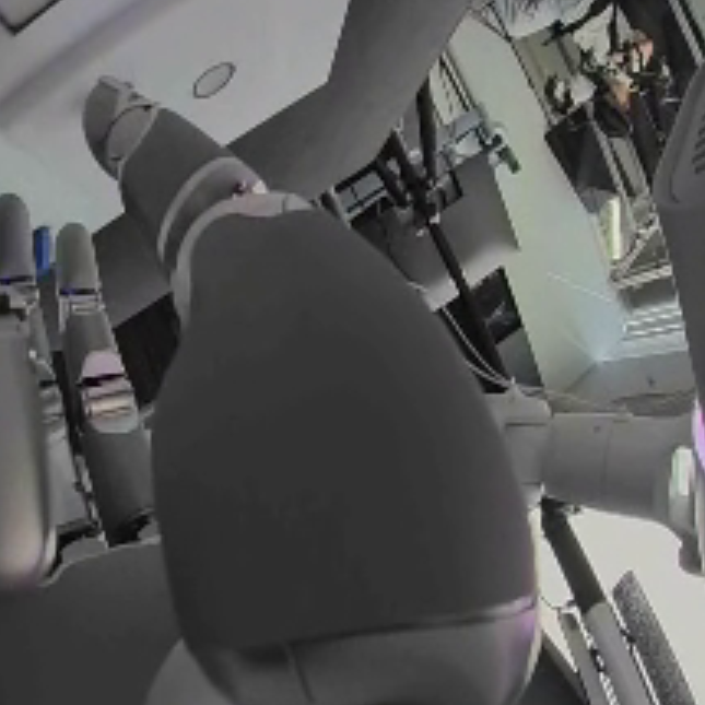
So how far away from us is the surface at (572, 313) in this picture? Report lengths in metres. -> Its depth is about 3.59 metres.
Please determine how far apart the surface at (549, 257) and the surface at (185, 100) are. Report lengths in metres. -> Best guess: 3.78 metres.
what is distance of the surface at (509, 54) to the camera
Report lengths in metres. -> 3.07 metres, roughly.
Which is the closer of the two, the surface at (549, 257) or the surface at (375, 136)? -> The surface at (375, 136) is closer to the camera.
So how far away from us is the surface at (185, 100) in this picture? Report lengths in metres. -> 0.17 metres, roughly.
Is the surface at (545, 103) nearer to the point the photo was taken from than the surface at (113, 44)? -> no
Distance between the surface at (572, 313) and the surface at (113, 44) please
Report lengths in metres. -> Just about 3.97 metres.
